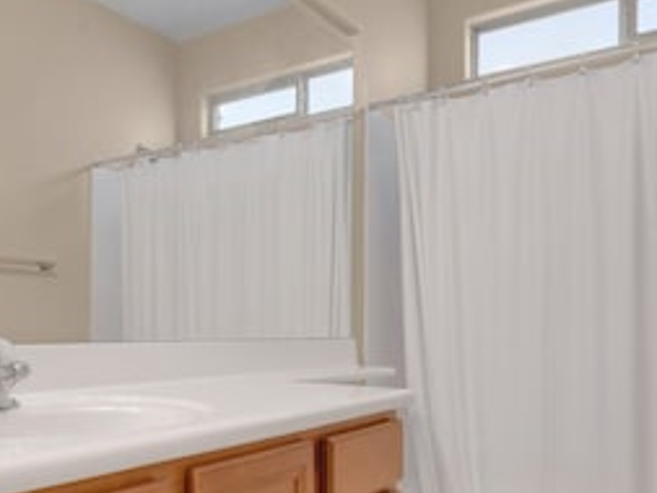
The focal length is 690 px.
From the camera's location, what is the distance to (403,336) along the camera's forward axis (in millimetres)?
2772

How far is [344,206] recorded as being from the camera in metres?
2.49

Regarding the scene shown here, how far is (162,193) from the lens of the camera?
172cm

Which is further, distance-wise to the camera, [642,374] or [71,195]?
[642,374]

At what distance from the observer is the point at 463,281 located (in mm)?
2624

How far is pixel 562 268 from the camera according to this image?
2.52 m

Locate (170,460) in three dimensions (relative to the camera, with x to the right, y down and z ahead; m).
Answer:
(-0.20, 0.27, 0.82)

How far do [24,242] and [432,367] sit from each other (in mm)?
1702

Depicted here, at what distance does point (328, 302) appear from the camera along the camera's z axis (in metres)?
2.42

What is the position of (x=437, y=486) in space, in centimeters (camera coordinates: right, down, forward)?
(39, 89, 257)

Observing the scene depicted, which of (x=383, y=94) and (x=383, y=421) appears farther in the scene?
(x=383, y=94)

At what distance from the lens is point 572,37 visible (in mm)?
3297

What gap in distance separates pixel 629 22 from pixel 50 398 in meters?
2.83

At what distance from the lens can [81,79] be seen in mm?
1508

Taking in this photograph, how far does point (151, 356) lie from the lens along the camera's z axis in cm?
160

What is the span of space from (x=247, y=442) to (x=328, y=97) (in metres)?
1.73

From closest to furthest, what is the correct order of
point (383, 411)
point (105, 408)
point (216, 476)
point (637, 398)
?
1. point (216, 476)
2. point (105, 408)
3. point (383, 411)
4. point (637, 398)

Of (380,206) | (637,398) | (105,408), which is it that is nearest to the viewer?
(105,408)

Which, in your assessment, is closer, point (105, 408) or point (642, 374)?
point (105, 408)

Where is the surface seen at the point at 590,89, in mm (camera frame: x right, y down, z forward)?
(798, -472, 2567)

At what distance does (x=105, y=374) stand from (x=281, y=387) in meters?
0.40

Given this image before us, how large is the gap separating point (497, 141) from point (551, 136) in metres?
0.17

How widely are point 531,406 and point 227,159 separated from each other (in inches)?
52.5
